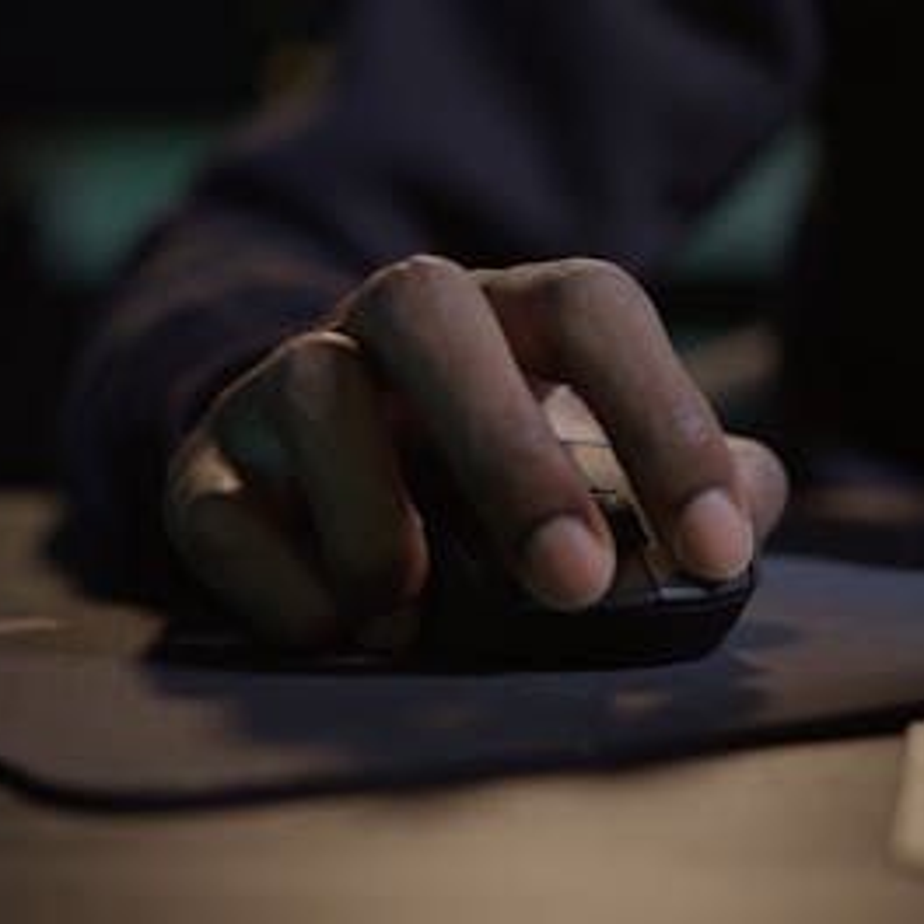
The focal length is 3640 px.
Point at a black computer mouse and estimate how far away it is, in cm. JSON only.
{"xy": [554, 635], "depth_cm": 70.0}
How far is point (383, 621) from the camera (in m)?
0.726
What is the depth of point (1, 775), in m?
0.620
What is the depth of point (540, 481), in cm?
68.9
